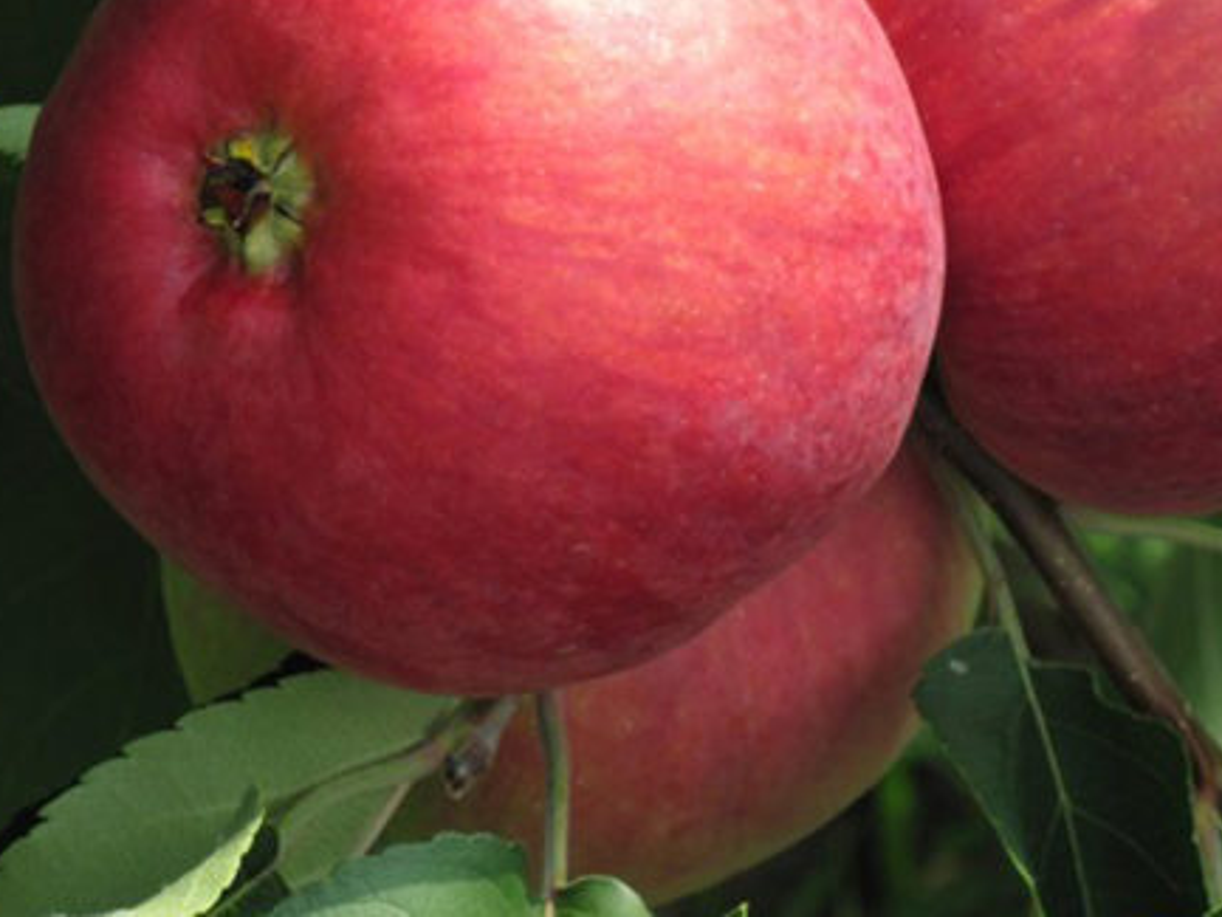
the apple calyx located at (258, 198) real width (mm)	10
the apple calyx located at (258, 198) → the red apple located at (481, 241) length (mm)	21
